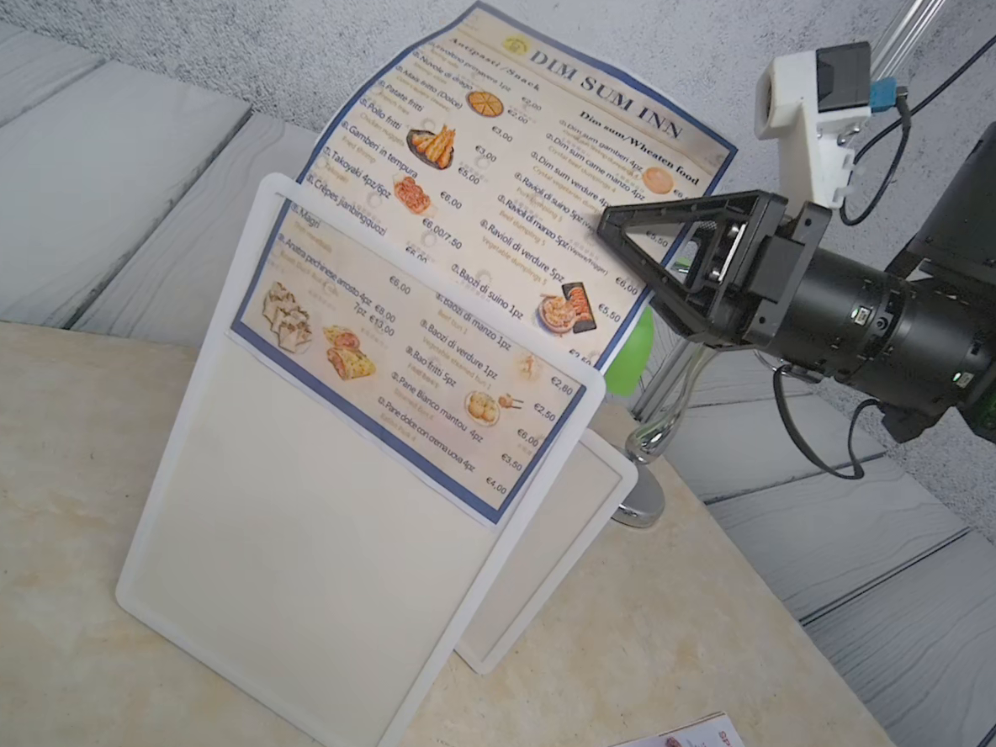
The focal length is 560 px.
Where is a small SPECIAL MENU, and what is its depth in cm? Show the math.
Pixel: (458, 398)
Opposite edges: (259, 266), (541, 456)
Size in pixels = sqrt((541 - 259)^2 + (456 - 266)^2) = 340 px
Physical size: about 19.2 cm
Distance = focal length * physical size / size in pixels = 560 * 19.2 / 340 = 31.6 cm
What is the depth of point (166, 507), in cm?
37.2
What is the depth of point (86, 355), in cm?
53.9
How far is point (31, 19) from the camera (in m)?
0.44
